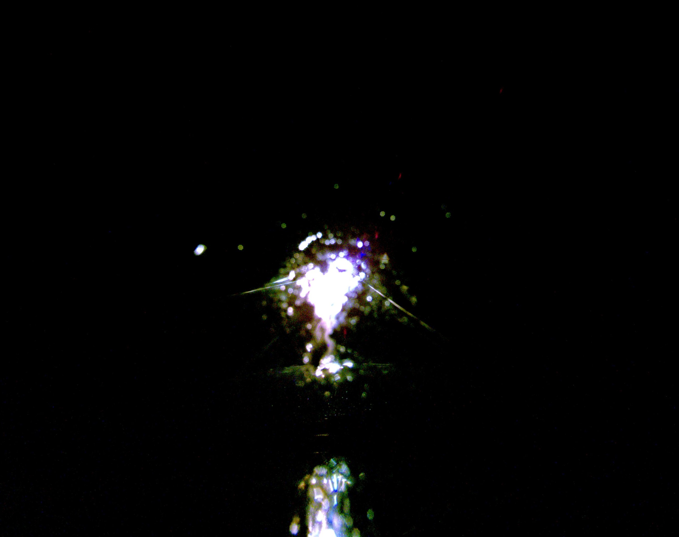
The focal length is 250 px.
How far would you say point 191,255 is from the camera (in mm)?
77506

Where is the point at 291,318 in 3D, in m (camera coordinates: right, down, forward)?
(-1.60, 1.55, 7.70)

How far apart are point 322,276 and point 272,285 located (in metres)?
9.58

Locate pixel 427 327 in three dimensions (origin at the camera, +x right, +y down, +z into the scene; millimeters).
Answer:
(2140, 1537, 6556)

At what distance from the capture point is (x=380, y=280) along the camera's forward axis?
29118mm

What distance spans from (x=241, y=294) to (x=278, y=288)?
218 inches

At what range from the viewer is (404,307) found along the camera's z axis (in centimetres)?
959

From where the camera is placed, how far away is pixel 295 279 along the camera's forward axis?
37426 millimetres

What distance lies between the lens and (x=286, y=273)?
1372 inches

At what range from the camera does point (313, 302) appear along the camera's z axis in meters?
12.1

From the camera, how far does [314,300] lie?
13.0 m

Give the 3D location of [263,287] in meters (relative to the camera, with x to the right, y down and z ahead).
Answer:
(-7.19, 1.81, 22.66)

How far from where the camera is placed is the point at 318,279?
3427 cm

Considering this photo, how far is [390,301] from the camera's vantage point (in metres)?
11.7
